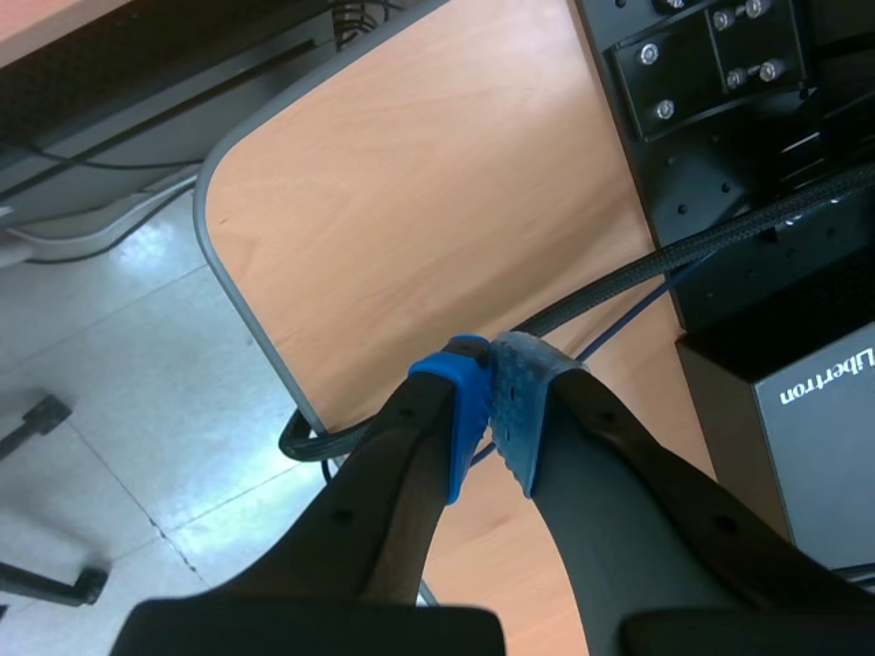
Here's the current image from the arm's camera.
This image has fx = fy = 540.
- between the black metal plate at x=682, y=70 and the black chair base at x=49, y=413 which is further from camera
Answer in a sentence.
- The black chair base is the farther one.
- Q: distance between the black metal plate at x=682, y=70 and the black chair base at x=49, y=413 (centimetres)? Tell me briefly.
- About 120.1 centimetres apart.
